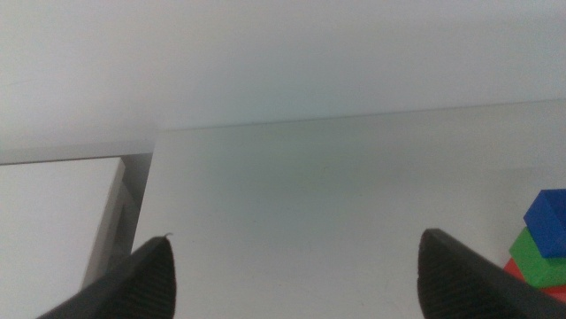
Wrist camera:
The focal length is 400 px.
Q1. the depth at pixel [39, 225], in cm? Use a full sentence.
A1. The estimated depth of pixel [39, 225] from the camera is 60.0cm.

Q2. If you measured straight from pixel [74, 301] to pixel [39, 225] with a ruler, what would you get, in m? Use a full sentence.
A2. The estimated distance from pixel [39, 225] to pixel [74, 301] is 0.611m.

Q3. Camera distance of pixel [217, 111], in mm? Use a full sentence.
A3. Pixel [217, 111] sits 697mm from the camera.

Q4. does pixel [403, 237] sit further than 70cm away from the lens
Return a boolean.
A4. False

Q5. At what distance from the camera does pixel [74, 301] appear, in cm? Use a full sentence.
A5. The camera sees pixel [74, 301] at a depth of 8.3cm.

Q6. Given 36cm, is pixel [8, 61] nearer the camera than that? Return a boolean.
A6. False

